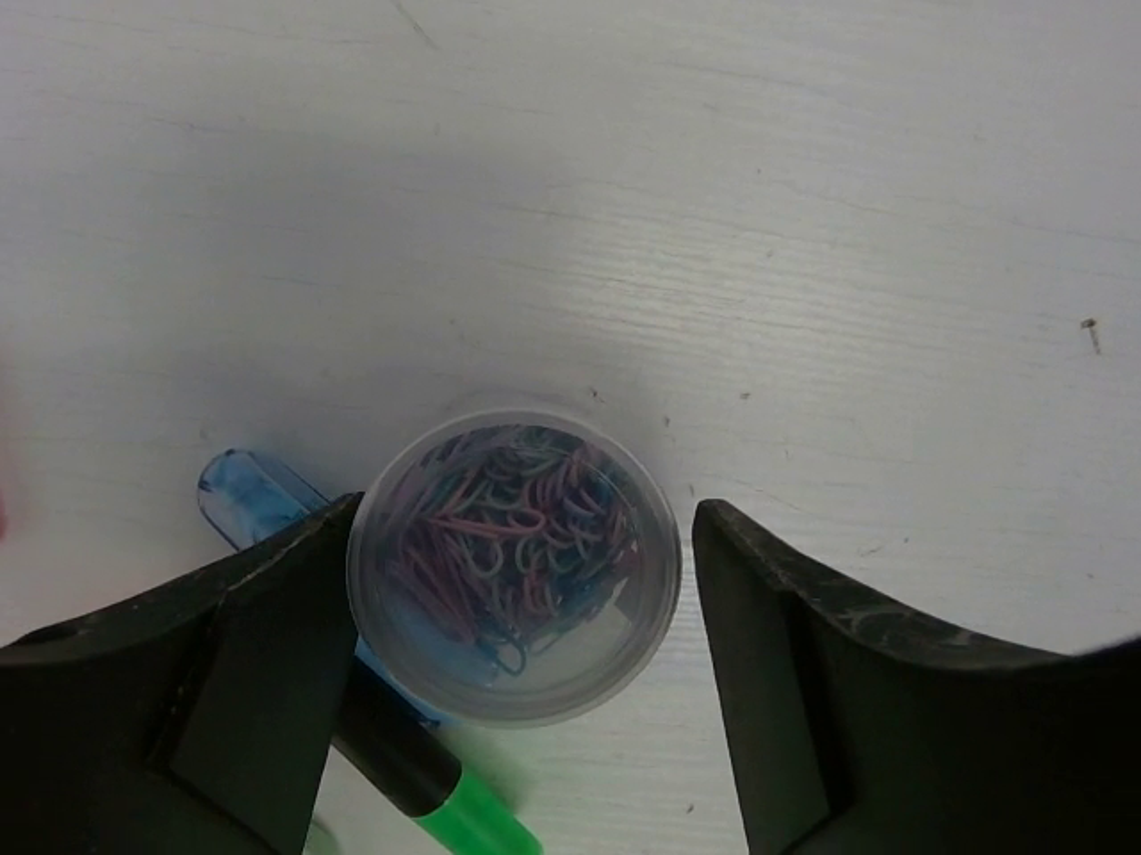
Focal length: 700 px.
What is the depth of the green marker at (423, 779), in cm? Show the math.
True span: about 1.8 cm
Opposite edges: (397, 806), (450, 753)
Span in the image = sqrt((450 - 397)^2 + (806 - 753)^2) = 75 px
Distance from the camera = focal length * true span / span in the image = 700 * 1.8 / 75 = 16.8 cm
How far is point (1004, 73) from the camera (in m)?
0.159
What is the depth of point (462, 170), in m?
0.156
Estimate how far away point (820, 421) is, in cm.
17.4
